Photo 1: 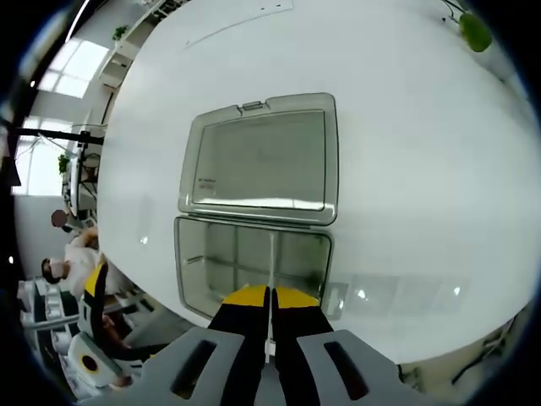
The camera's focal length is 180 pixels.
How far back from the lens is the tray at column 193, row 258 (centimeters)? 19.9 cm
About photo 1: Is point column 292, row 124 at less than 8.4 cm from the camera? no
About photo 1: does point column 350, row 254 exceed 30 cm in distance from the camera no
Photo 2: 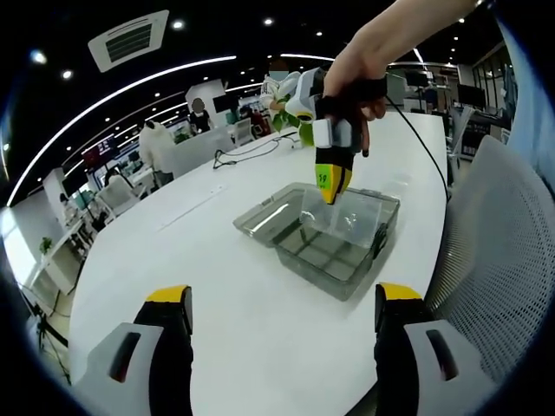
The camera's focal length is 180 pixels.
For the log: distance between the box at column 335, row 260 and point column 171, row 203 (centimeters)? 64.4 cm
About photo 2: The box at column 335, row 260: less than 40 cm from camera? yes
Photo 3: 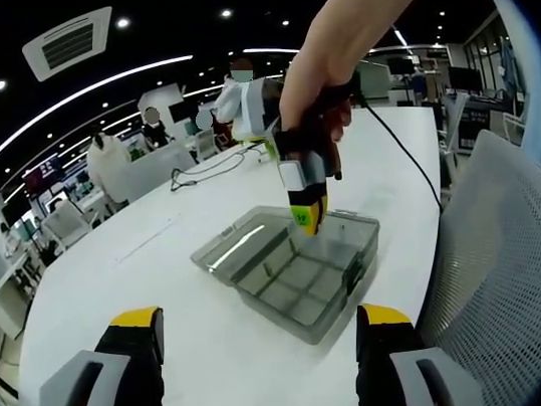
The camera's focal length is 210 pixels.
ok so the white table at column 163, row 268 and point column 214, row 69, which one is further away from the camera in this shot point column 214, row 69
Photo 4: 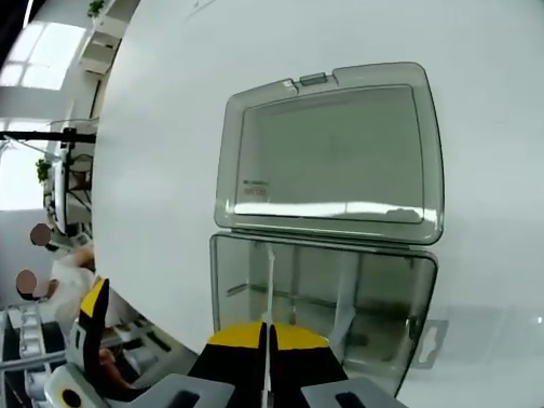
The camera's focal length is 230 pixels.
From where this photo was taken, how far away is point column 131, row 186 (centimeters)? 36.2 cm
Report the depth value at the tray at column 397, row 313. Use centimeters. 14.0 cm
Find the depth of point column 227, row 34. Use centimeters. 24.0 cm
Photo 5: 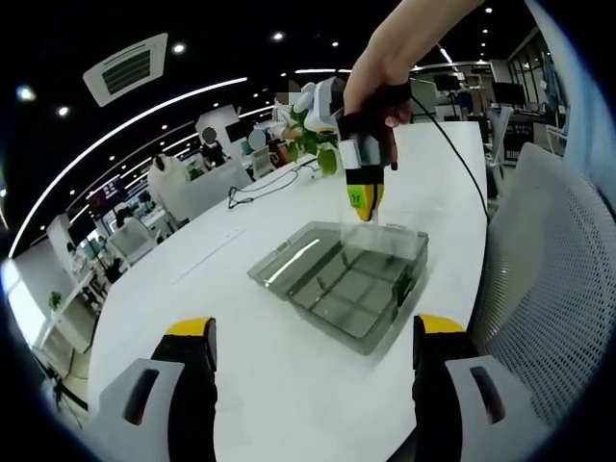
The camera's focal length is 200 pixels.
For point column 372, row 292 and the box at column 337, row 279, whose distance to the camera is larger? the box at column 337, row 279
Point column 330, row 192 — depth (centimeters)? 60.6 cm
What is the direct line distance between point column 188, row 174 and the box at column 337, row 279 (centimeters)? 230.1 cm
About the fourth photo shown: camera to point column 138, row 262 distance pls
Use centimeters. 34.9 cm
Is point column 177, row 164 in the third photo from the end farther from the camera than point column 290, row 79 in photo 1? yes
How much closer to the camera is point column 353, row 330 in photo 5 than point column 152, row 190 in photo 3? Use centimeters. 87.8 cm
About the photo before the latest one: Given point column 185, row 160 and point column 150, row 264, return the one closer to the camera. point column 185, row 160
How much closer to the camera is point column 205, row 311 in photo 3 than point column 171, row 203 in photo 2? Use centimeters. 37.8 cm
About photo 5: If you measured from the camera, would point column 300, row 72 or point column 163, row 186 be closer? point column 163, row 186
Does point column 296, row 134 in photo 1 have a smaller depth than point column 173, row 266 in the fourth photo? yes
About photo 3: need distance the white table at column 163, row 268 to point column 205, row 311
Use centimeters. 16.6 cm
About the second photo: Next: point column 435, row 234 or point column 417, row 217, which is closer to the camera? point column 435, row 234
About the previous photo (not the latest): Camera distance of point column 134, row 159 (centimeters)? 35.9 cm
